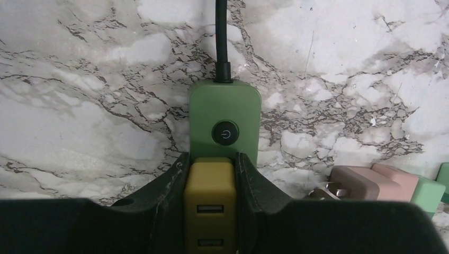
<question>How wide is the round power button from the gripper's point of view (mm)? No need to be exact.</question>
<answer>17 mm.</answer>
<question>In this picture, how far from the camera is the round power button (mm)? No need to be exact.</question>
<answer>147 mm.</answer>
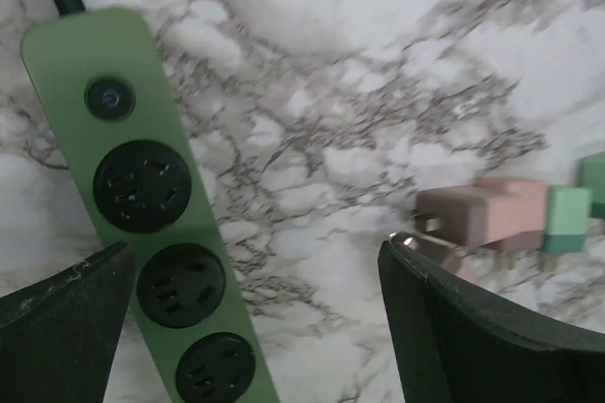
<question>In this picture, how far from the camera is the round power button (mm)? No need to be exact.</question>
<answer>160 mm.</answer>
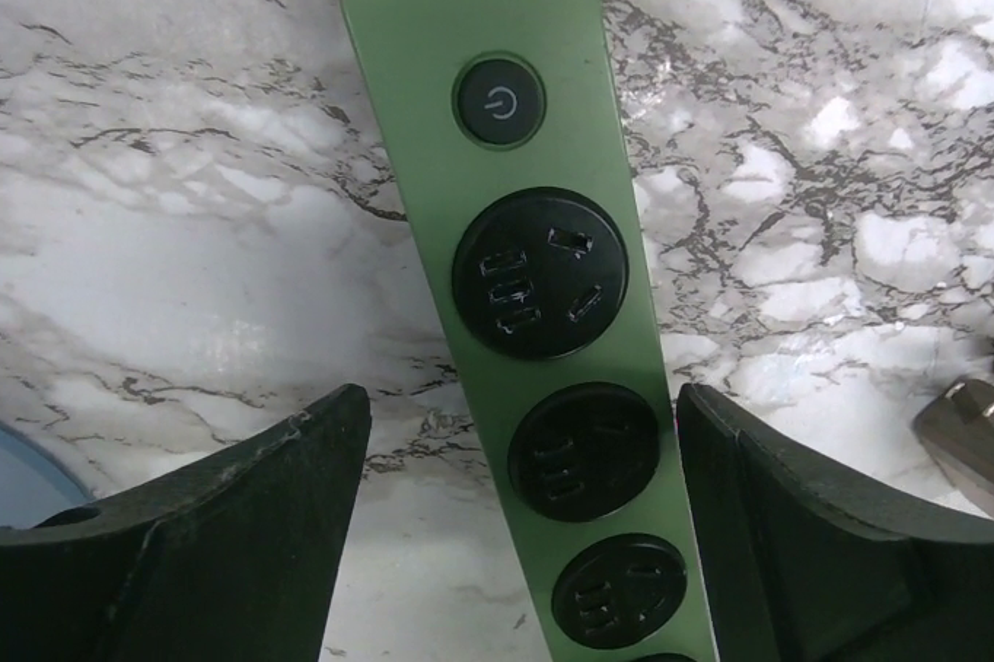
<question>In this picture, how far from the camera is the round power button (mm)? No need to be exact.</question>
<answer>114 mm.</answer>
